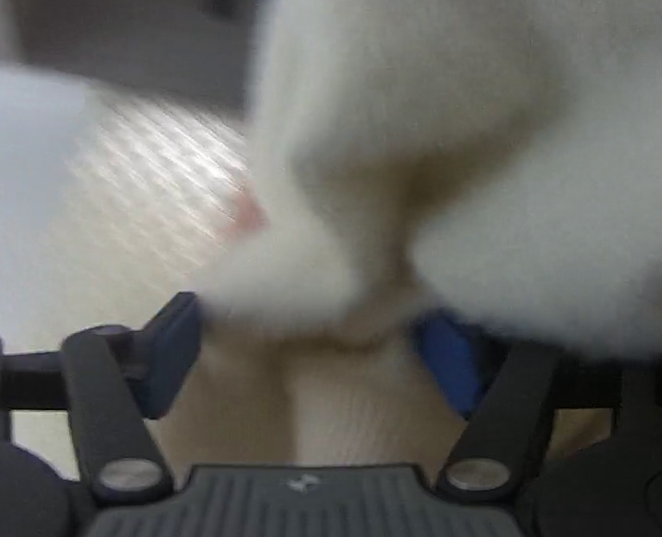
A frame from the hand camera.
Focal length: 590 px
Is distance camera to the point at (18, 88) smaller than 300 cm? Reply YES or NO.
YES

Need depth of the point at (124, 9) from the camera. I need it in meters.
1.415 m

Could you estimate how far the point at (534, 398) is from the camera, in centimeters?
7.8 cm

